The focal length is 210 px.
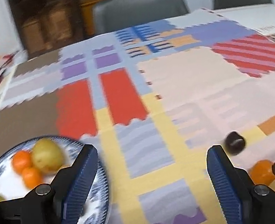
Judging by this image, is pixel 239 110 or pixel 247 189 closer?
pixel 247 189

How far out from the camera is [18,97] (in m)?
0.449

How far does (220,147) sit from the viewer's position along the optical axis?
4.24 inches

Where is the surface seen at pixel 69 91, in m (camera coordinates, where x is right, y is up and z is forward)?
(-0.145, 0.042, 0.431)

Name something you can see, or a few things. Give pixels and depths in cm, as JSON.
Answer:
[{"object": "yellow-green pear-like fruit", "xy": [48, 156], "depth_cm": 25.1}, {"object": "blue-patterned plate", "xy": [100, 208], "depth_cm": 21.8}, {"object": "dark plum", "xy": [235, 143], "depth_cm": 24.3}, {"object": "orange fruit", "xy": [262, 172], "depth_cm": 20.0}]

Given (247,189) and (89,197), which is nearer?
(247,189)

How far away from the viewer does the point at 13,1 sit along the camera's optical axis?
0.972m

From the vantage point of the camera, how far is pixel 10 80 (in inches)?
20.96

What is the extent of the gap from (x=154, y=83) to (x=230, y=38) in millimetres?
286

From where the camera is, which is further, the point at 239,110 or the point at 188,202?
the point at 239,110

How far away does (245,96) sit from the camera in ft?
1.090

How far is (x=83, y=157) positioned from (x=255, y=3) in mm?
1119

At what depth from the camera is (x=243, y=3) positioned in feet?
2.783

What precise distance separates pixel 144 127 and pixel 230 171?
23.5 cm

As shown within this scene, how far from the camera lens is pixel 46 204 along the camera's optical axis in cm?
7.2

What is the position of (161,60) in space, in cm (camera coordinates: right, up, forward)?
(5.3, 11.6, 46.8)

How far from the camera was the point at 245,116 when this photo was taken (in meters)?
0.300

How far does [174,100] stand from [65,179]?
28.9 cm
